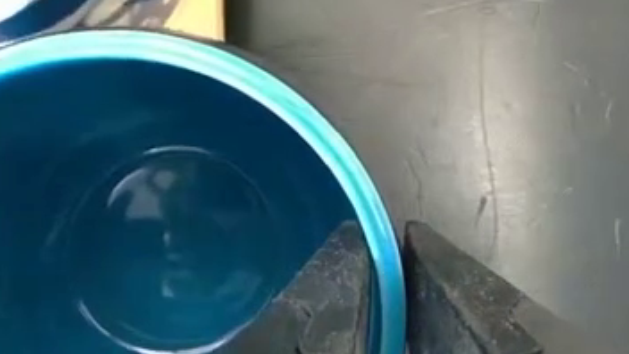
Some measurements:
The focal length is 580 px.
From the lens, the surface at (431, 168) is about 0.23m away.
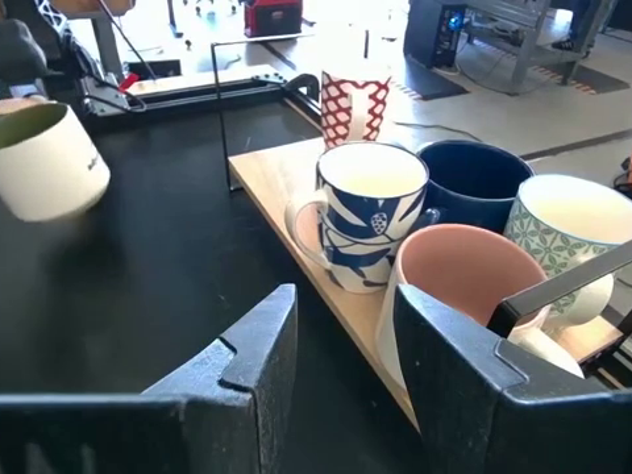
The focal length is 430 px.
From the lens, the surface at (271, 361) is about 0.07m away.
